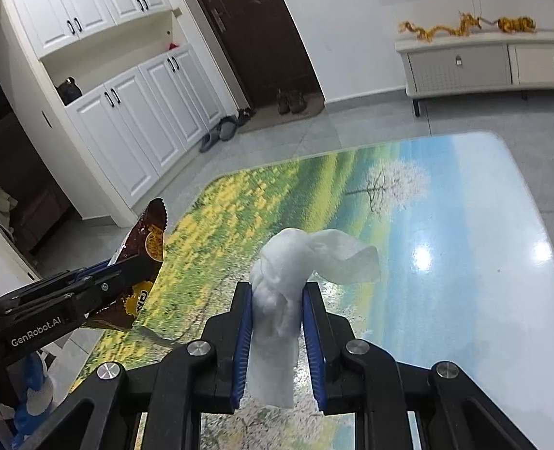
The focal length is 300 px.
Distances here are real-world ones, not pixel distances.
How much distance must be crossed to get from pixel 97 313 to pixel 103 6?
249.9cm

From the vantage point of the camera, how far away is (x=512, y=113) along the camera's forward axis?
3.779ft

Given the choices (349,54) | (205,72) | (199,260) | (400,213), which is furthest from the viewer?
(205,72)

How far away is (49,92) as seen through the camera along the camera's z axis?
128.6cm

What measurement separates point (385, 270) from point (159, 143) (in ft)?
7.170

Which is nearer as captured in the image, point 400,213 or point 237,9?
point 400,213

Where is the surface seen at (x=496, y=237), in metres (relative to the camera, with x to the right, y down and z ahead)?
(0.232, 0.015, 0.253)

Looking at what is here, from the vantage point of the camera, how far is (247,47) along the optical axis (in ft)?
7.988

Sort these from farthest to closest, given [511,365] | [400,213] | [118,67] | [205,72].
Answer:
[205,72] > [118,67] > [400,213] > [511,365]

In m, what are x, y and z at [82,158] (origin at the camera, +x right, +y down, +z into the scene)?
(-1.247, -0.414, 1.578)

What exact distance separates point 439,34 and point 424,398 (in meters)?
1.851

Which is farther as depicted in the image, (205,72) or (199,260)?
(205,72)

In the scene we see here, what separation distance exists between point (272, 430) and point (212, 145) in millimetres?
2501

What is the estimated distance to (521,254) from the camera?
222mm

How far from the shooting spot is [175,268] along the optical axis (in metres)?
0.453

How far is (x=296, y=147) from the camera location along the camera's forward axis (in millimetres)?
1777

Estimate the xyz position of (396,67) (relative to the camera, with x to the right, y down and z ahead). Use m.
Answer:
(0.766, -0.997, 1.599)

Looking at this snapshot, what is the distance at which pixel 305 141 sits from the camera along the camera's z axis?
1.795 meters

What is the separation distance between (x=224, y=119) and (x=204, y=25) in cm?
96.9

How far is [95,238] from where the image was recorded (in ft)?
6.717

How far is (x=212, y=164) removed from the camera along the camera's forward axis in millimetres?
2160

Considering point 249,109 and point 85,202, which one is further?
point 249,109

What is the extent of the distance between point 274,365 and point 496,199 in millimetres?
325
